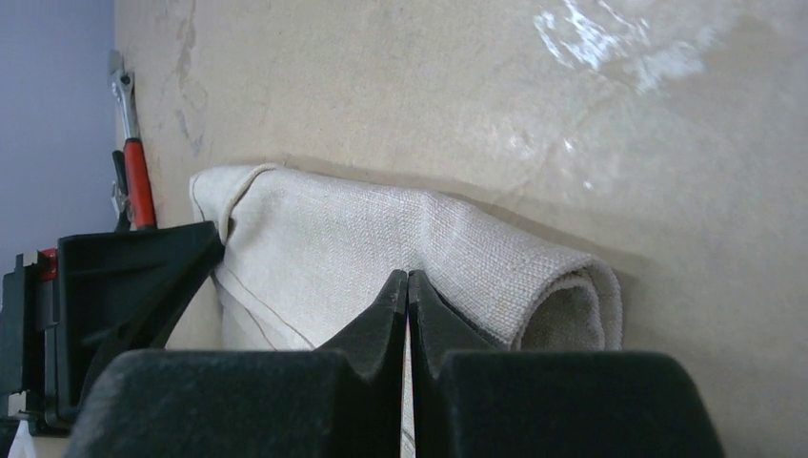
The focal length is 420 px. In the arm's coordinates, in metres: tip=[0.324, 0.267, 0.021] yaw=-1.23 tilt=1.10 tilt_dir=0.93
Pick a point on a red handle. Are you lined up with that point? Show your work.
Red handle: at (141, 202)
Where the gripper would land if it went straight down: (424, 275)
Offset right in the image ≈ -0.399 m
Offset up in the image ≈ 0.032 m
Image right, in the arm's axes = (cos(yaw), sin(yaw)) = (cos(-1.23), sin(-1.23)) = (0.334, -0.942)
Image up, in the arm's axes = (-sin(yaw), cos(yaw)) = (0.942, 0.334)
Move = offset right × image right + offset up × image up = -0.399 × (0.334, -0.942) + 0.032 × (0.942, 0.334) = (-0.103, 0.387) m
Goal = tip + move = (0.324, 0.267) + (-0.103, 0.387) = (0.221, 0.654) m
Length of the move = √((-0.103)² + 0.387²) = 0.400 m
Lined up (within 0.02 m)? 0.400 ≥ 0.02, so no
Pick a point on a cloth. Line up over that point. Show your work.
Cloth: at (318, 233)
Where the gripper would land if it went straight down: (424, 275)
Offset right in the image ≈ -0.053 m
Offset up in the image ≈ 0.015 m
Image right, in the arm's axes = (cos(yaw), sin(yaw)) = (cos(-1.23), sin(-1.23)) = (0.334, -0.942)
Image up, in the arm's axes = (-sin(yaw), cos(yaw)) = (0.942, 0.334)
Move = offset right × image right + offset up × image up = -0.053 × (0.334, -0.942) + 0.015 × (0.942, 0.334) = (-0.004, 0.055) m
Goal = tip + move = (0.324, 0.267) + (-0.004, 0.055) = (0.320, 0.322) m
Length of the move = √((-0.004)² + 0.055²) = 0.055 m
Lined up before moving (within 0.02 m)? 0.055 ≥ 0.02, so no
